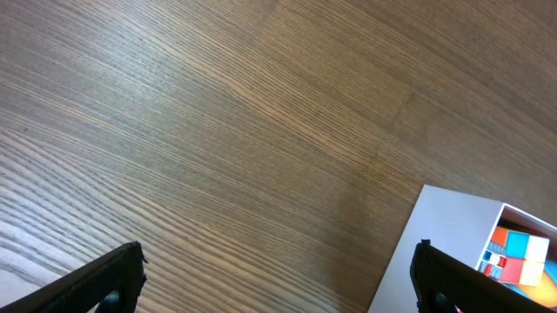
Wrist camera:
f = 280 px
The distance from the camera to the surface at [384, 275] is 11.8 inches.
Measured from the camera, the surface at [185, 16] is 10.0 inches away.
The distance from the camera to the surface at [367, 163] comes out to 11.4 inches.
